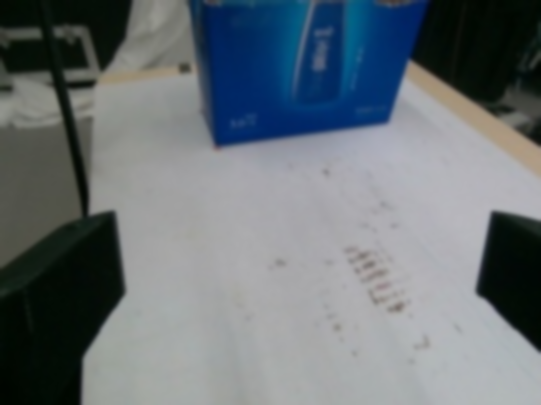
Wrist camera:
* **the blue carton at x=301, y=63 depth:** 16.1 in
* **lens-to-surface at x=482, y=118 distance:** 21.0 in
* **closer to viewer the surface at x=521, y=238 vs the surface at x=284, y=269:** the surface at x=521, y=238
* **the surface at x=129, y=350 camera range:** 10.4 in
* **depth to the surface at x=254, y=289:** 12.0 in
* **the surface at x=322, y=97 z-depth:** 17.6 in
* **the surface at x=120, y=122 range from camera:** 19.1 in
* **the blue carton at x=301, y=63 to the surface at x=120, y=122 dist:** 9.9 in
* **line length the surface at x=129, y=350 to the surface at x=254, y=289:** 4.1 in
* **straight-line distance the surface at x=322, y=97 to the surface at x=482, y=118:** 10.3 in
